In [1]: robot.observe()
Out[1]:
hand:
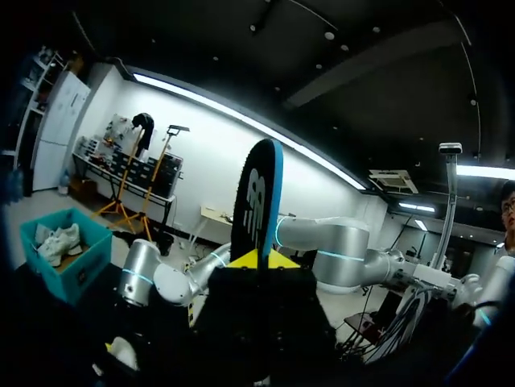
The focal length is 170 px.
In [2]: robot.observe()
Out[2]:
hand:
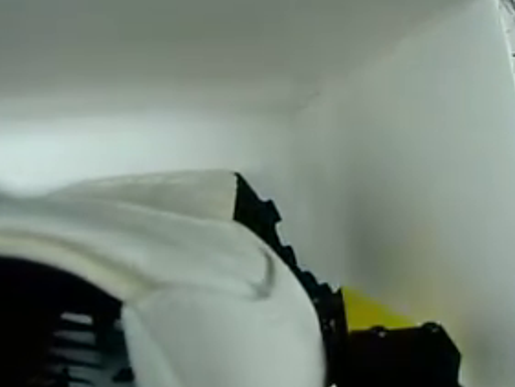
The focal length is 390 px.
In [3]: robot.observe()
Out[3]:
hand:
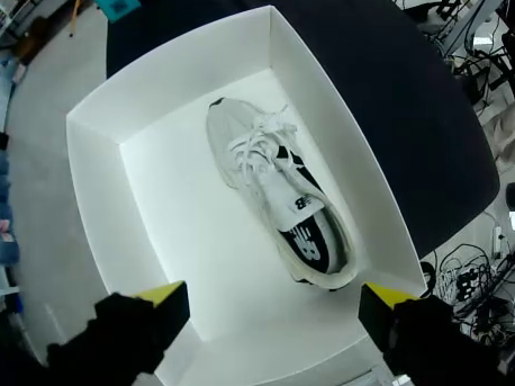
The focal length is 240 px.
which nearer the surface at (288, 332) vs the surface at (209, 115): The surface at (288, 332).
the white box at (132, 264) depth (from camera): 1ft.
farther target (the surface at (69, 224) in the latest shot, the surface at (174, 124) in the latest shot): The surface at (69, 224) in the latest shot.
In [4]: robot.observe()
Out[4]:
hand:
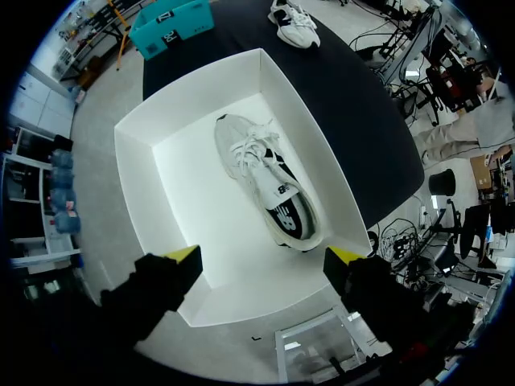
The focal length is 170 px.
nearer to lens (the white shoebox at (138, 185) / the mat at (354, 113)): The white shoebox.
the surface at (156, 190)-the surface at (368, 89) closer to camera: The surface at (156, 190).
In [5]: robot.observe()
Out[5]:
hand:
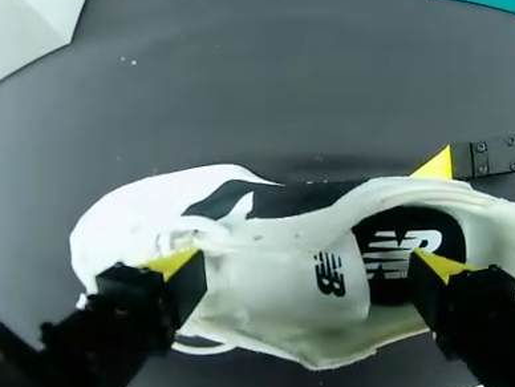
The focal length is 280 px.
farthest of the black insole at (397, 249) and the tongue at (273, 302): The black insole.
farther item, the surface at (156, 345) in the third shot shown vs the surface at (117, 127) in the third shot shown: The surface at (117, 127) in the third shot shown.
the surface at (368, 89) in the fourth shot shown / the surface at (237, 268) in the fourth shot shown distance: 2ft.
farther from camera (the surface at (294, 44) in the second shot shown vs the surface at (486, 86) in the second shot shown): The surface at (294, 44) in the second shot shown.
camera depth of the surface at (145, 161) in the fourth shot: 1ft.
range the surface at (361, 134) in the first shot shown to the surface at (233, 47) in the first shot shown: 10ft.
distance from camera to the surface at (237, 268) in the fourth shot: 1ft.
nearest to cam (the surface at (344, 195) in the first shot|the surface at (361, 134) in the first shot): The surface at (361, 134) in the first shot.
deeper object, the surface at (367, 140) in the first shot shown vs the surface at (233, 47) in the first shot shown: The surface at (367, 140) in the first shot shown.
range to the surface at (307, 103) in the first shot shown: 9ft.
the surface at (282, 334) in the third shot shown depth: 1ft.
